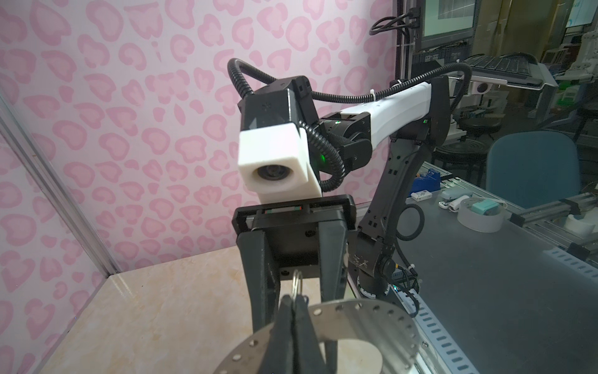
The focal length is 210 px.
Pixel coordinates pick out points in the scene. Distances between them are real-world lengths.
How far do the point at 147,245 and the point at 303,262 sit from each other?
74.3cm

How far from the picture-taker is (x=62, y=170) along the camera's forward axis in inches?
22.86

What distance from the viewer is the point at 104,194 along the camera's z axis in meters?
0.626

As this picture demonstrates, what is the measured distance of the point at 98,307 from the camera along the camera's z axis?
1.876 feet

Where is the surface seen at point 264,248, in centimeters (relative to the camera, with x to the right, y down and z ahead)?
(-1.9, 4.2, 15.1)

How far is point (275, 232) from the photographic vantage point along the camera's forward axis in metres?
0.164

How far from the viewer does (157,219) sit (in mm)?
687

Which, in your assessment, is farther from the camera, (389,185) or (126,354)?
(126,354)

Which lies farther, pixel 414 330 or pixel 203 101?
pixel 203 101

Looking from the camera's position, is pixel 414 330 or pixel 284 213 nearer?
pixel 414 330

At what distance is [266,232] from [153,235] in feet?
2.330

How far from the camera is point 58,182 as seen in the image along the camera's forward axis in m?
0.579

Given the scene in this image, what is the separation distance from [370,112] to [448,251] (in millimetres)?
485

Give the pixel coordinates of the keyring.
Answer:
(296, 286)

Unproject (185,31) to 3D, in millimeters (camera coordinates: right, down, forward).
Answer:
(-260, -360, 517)

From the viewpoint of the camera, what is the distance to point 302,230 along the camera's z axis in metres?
0.162

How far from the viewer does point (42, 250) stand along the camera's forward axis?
535mm

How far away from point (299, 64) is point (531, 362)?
2.420 ft
